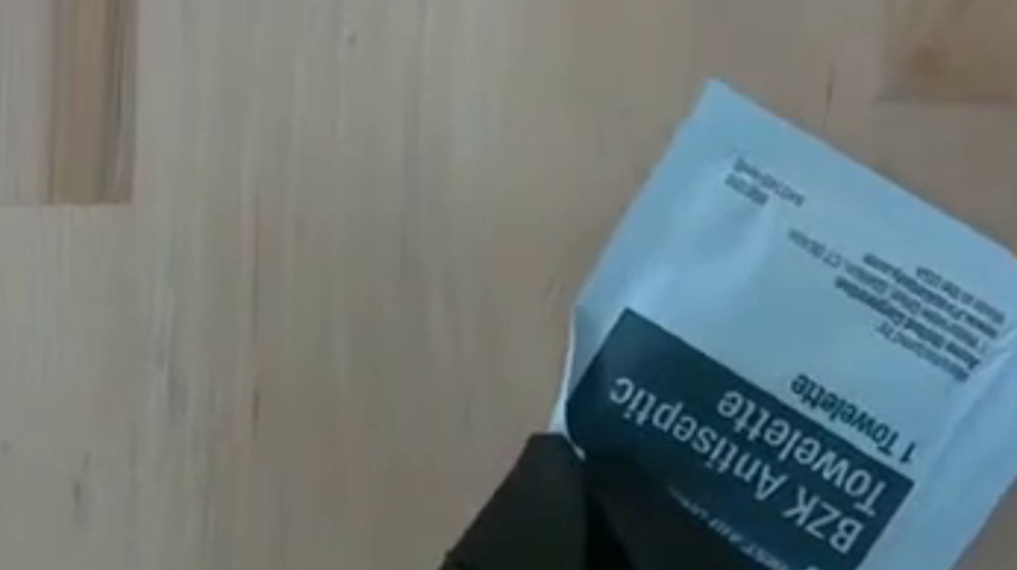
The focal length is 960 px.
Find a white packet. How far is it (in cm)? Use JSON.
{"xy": [830, 359], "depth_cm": 10.3}
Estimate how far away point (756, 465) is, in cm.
10.3
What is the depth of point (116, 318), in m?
0.11
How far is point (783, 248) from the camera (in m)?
0.10
